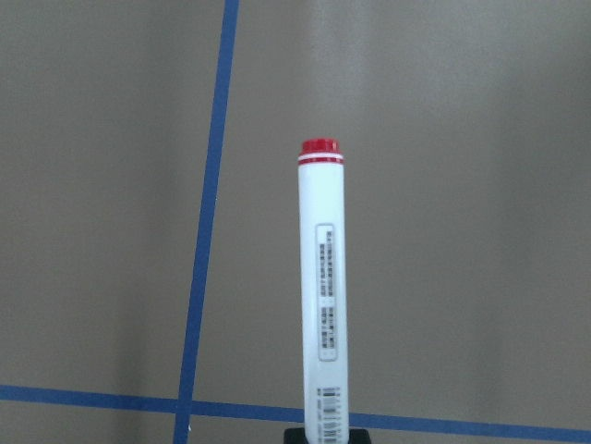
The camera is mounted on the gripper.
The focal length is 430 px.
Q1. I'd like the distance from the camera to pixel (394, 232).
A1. 0.321 meters

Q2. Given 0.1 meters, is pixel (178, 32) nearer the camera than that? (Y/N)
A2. N

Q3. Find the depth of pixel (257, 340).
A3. 0.310 meters

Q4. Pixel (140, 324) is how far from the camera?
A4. 0.302 meters

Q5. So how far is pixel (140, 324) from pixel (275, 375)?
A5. 0.103 meters

